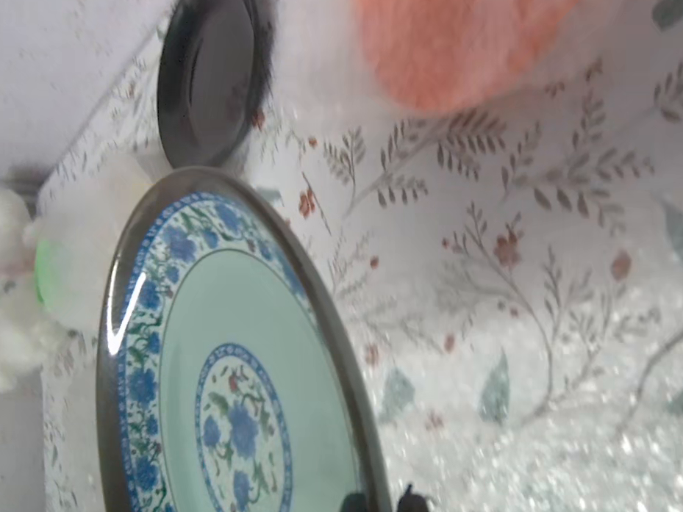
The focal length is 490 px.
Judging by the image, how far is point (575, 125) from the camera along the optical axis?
7.56 inches

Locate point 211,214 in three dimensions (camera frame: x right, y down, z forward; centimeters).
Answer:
(-3.8, -1.2, 15.1)

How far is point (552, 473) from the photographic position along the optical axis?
0.641ft

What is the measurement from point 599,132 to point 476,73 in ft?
0.17

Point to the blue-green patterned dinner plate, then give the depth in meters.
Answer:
(235,424), 0.152 meters

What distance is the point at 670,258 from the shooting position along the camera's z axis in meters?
0.17

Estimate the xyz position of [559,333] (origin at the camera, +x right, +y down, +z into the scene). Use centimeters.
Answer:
(9.0, 3.0, 19.5)

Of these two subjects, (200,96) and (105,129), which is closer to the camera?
(200,96)

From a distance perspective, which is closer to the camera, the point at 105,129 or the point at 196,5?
the point at 196,5

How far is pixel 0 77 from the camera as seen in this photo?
23.81 inches

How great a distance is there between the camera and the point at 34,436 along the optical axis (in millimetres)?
786

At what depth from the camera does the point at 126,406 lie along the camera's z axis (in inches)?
7.07

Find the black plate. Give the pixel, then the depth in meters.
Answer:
(212, 58), 0.405 meters

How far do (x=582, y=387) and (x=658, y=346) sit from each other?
1.28 inches

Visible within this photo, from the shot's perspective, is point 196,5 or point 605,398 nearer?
point 605,398

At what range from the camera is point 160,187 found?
162 mm

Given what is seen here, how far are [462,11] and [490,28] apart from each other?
2.1 cm

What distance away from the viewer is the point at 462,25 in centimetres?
19.9

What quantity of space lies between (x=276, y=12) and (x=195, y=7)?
9.4cm
